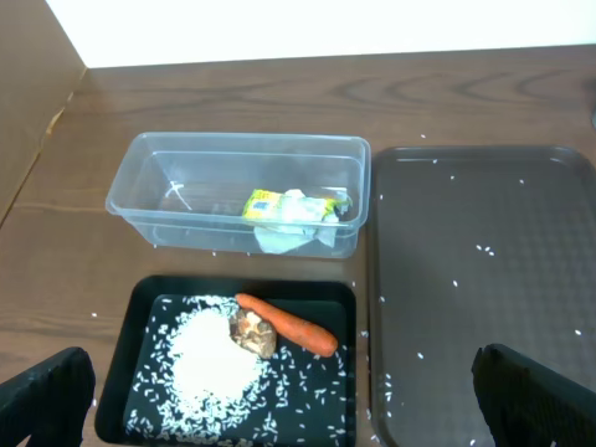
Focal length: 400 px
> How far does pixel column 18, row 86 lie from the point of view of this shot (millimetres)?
about 645 mm
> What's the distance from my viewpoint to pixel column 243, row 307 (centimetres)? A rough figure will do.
about 49 cm
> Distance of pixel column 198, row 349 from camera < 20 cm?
nope
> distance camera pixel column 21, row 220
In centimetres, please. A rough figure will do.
about 62 cm
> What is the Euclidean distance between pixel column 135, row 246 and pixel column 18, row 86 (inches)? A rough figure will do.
about 14 in
